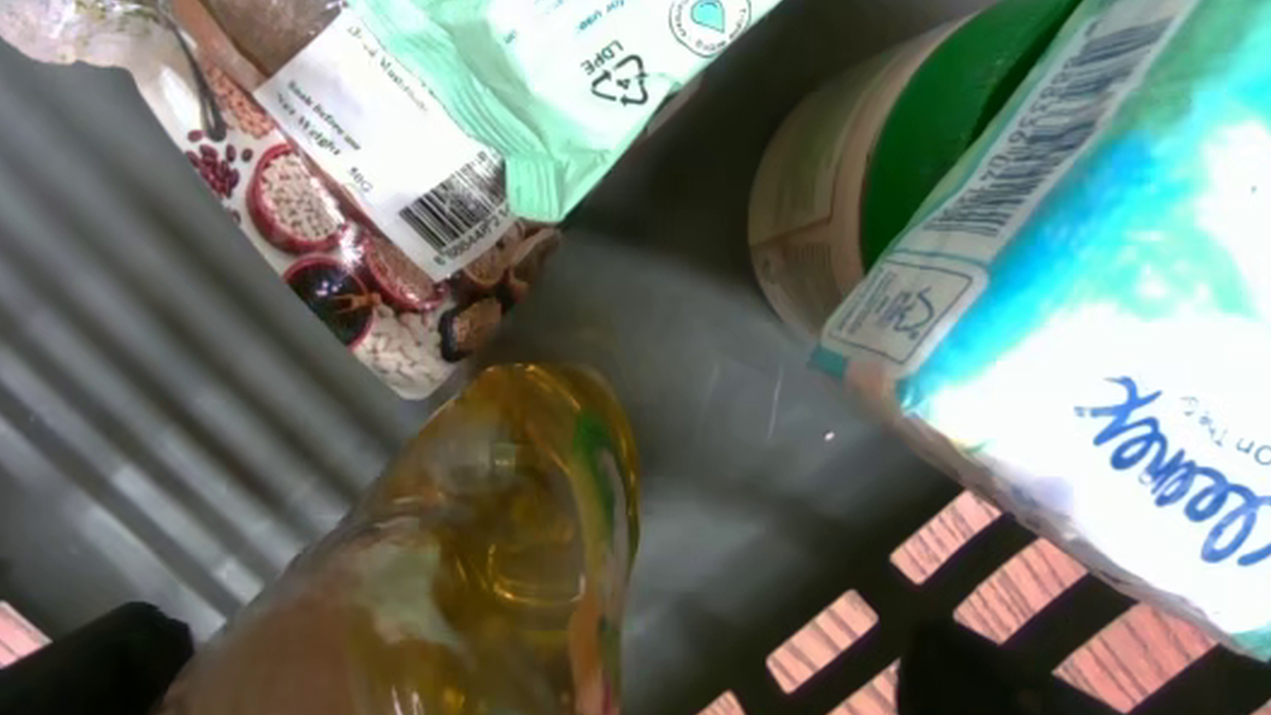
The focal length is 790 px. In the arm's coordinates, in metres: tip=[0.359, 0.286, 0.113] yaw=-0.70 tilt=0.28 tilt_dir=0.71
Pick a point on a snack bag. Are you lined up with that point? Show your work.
Snack bag: pixel (355, 186)
Spot straight below the gripper: (514, 444)
Gap right in the picture ~ -0.030 m
Gap up in the picture ~ 0.057 m
Picture right, in the arm's axes = (cos(yaw), sin(yaw)) = (cos(-0.70), sin(-0.70)) = (0.765, -0.644)
Picture up, in the arm's axes = (-sin(yaw), cos(yaw)) = (0.644, 0.765)
Move = gap right * picture right + gap up * picture up = -0.030 * (0.765, -0.644) + 0.057 * (0.644, 0.765) = (0.014, 0.063) m
Target = tip + move = (0.359, 0.286) + (0.014, 0.063) = (0.373, 0.349) m
Distance to move = sqrt(0.014**2 + 0.063**2) = 0.065 m
Lined up (within 0.02 m)? 0.065 >= 0.02, so no
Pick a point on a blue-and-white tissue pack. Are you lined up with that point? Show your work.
Blue-and-white tissue pack: pixel (1067, 333)
Spot straight below the gripper: (514, 444)
Gap right in the picture ~ 0.048 m
Gap up in the picture ~ 0.041 m
Picture right, in the arm's axes = (cos(yaw), sin(yaw)) = (cos(-0.70), sin(-0.70)) = (0.765, -0.644)
Picture up, in the arm's axes = (-sin(yaw), cos(yaw)) = (0.644, 0.765)
Move = gap right * picture right + gap up * picture up = 0.048 * (0.765, -0.644) + 0.041 * (0.644, 0.765) = (0.063, 0.000) m
Target = tip + move = (0.359, 0.286) + (0.063, 0.000) = (0.422, 0.286) m
Distance to move = sqrt(0.063**2 + 0.000**2) = 0.063 m
Lined up (within 0.02 m)? 0.063 >= 0.02, so no
